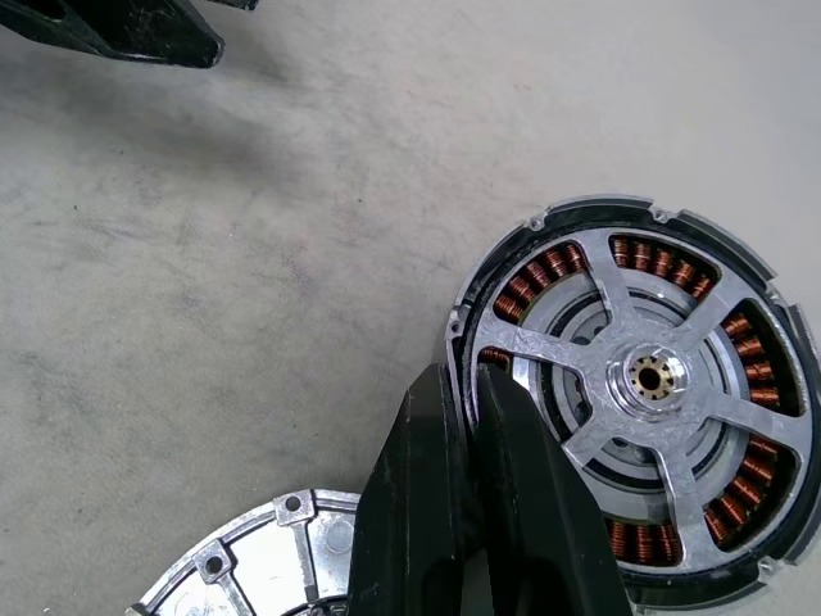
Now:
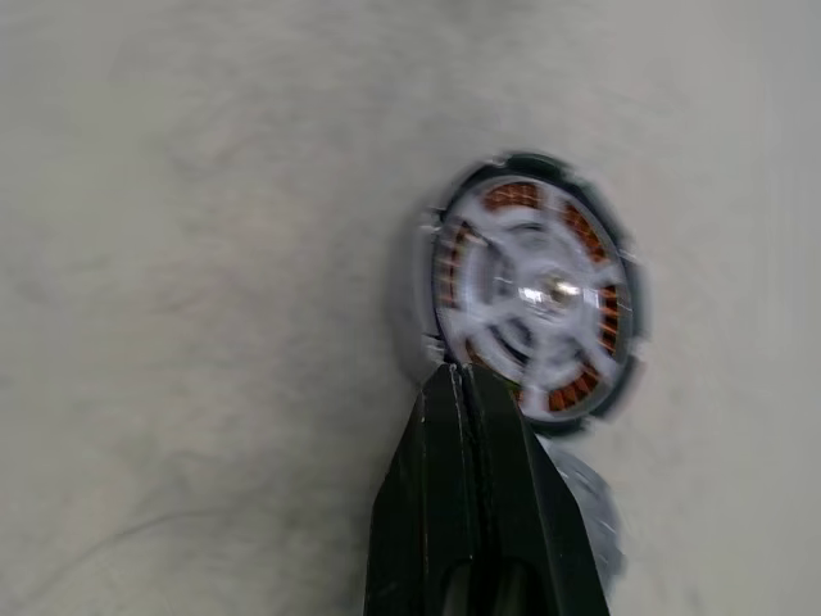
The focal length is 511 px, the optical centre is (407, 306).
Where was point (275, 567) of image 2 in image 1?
out of view
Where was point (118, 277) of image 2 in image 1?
out of view
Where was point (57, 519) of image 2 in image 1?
out of view
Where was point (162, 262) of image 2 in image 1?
out of view
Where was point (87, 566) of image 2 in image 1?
out of view
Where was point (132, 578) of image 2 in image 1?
out of view
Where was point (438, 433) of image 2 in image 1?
on the gripper
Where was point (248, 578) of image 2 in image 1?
out of view
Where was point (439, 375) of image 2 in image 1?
on the gripper
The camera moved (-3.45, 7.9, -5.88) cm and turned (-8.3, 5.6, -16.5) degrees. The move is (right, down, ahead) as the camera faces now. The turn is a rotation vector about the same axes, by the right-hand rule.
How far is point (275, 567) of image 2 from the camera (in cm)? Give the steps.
Match in image 1: out of view, so can't triangulate
Estimated depth ≈ 10.3 cm
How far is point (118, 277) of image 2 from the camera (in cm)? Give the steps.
Match in image 1: out of view, so can't triangulate
Estimated depth ≈ 10.3 cm
